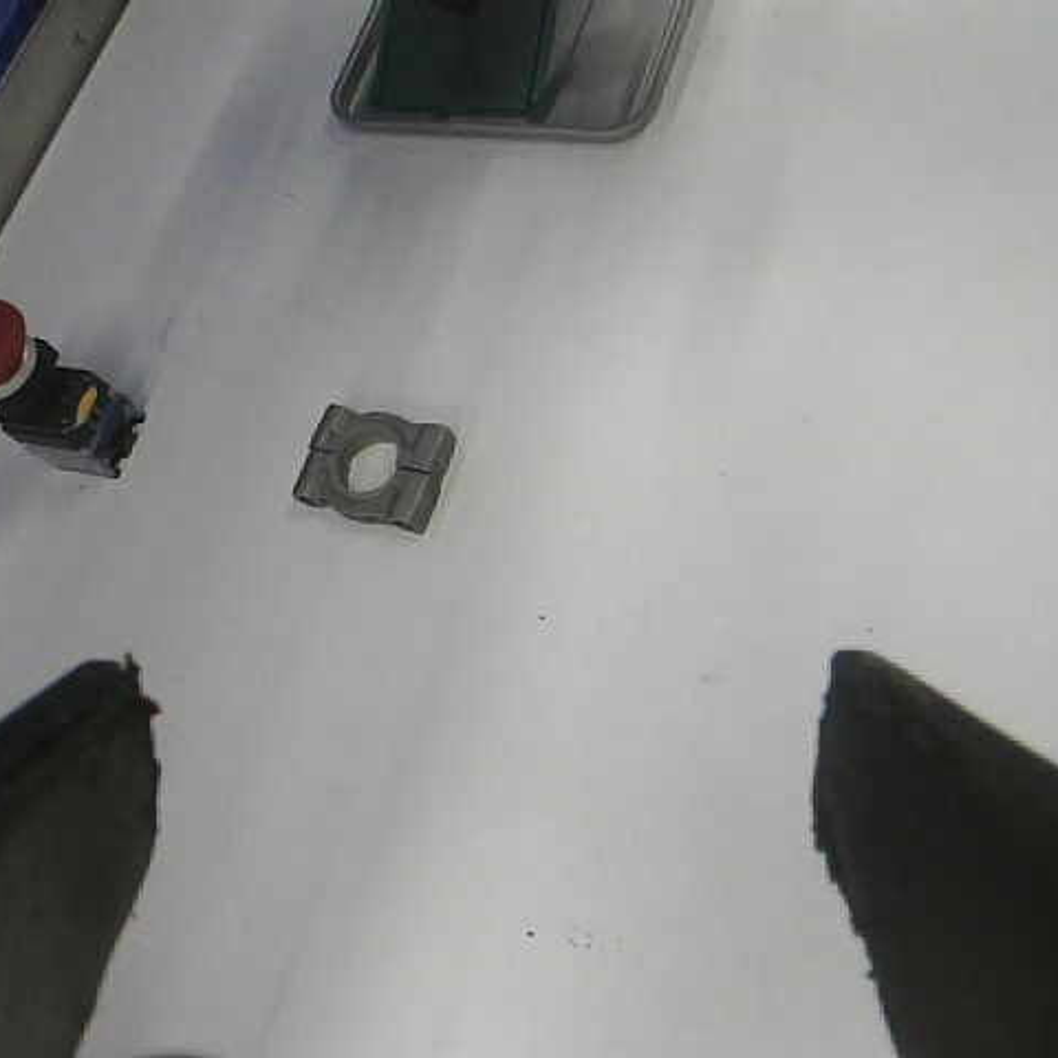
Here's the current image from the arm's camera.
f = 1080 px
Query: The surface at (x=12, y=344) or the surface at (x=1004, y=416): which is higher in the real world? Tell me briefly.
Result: The surface at (x=12, y=344) is higher.
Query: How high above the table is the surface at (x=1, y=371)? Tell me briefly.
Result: Its height is 6.7 centimeters.
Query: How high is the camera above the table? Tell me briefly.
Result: The camera is at 31.5 centimeters.
